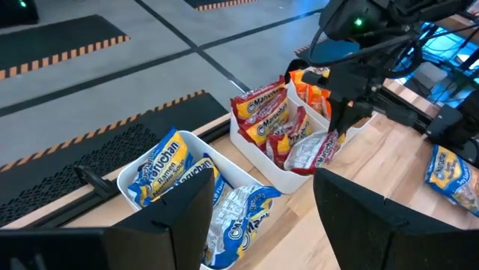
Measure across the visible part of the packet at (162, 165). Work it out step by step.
Physical size ≈ 10.8 cm
Edge pixels: (133, 198), (184, 142)
Size in the image = √((184 - 133)² + (198 - 142)²) = 76 px
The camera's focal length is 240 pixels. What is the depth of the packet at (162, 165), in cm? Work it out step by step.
Depth = focal length · physical size / size in the image = 240 · 10.8 / 76 = 34.1 cm
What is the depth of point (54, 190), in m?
0.627
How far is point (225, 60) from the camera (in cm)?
200.2
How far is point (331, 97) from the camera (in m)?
0.395
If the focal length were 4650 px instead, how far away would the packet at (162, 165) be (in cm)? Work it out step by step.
Depth = focal length · physical size / size in the image = 4650 · 10.8 / 76 = 660.8 cm
